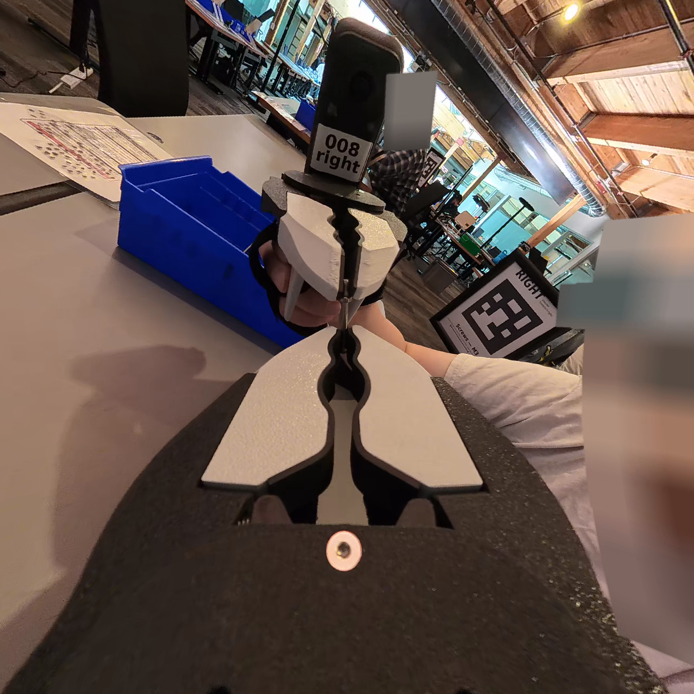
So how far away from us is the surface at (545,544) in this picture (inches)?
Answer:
2.1in
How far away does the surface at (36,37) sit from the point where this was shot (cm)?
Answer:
202.8cm
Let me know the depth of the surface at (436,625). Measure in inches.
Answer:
1.6in
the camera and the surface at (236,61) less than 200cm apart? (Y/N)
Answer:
N
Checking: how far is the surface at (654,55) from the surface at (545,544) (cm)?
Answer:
515.9cm
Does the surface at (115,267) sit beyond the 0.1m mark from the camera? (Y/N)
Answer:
Y
